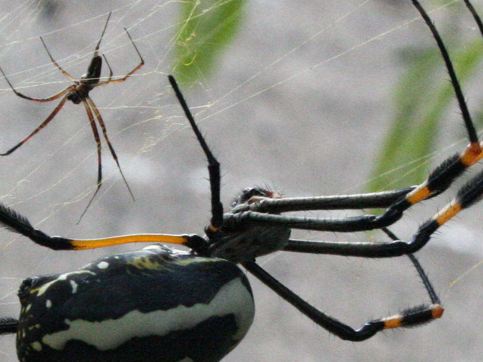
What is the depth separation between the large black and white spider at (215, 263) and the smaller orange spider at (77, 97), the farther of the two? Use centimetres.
3.2cm

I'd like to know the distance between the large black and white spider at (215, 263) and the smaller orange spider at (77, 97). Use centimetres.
4.3cm

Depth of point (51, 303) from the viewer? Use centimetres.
12.1cm

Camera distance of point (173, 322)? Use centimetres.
12.1cm

